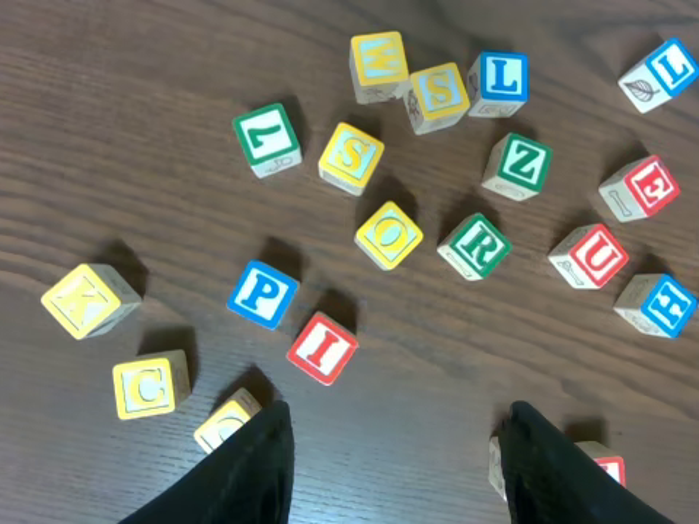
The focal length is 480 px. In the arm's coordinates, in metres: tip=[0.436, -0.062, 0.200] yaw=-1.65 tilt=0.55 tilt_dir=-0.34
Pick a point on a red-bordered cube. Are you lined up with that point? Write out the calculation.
Red-bordered cube: at (324, 348)
Where the gripper would land: (344, 344)
Gap right in the image ≈ -0.012 m
Gap up in the image ≈ -0.003 m
Image right, in the arm's axes = (cos(yaw), sin(yaw)) = (cos(-1.65), sin(-1.65)) = (-0.079, -0.997)
Image up, in the arm's axes = (-sin(yaw), cos(yaw)) = (0.997, -0.079)
Move = gap right × image right + gap up × image up = -0.012 × (-0.079, -0.997) + (-0.003) × (0.997, -0.079) = (-0.002, 0.012) m
New position = tip + move = (0.436, -0.062) + (-0.002, 0.012) = (0.434, -0.050) m
Length of the move = √((-0.002)² + 0.012²) = 0.012 m
Lined up (within 0.02 m)? 0.012 < 0.02, so yes
